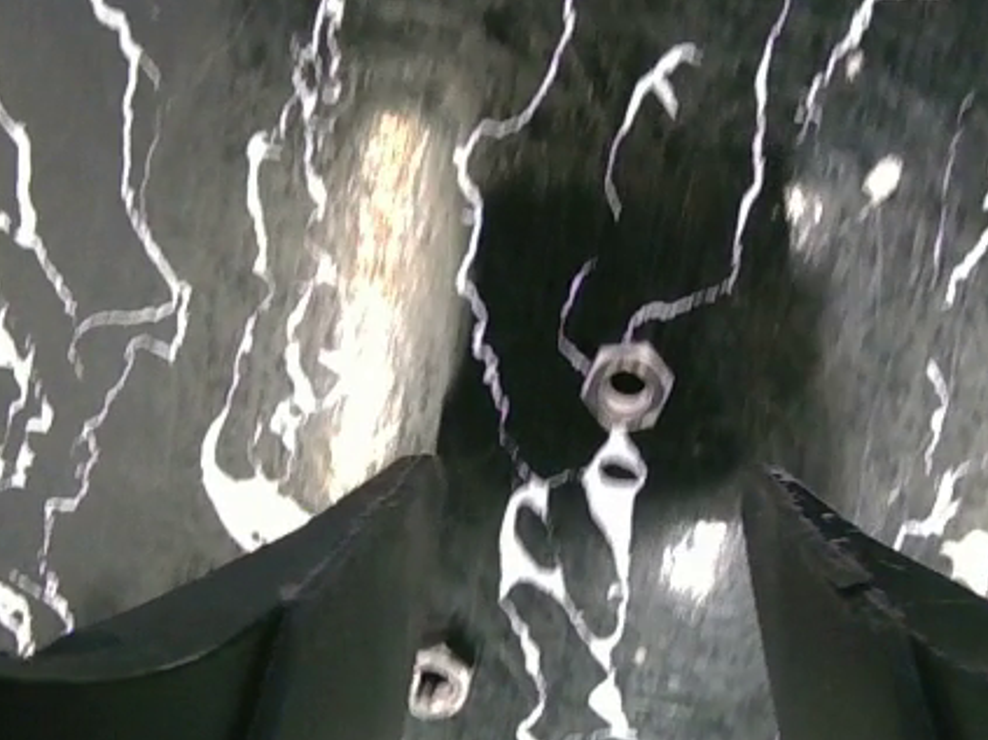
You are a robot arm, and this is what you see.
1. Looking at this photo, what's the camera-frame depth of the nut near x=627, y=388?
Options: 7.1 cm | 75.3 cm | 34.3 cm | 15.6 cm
15.6 cm
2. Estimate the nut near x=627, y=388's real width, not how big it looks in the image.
1.4 cm.
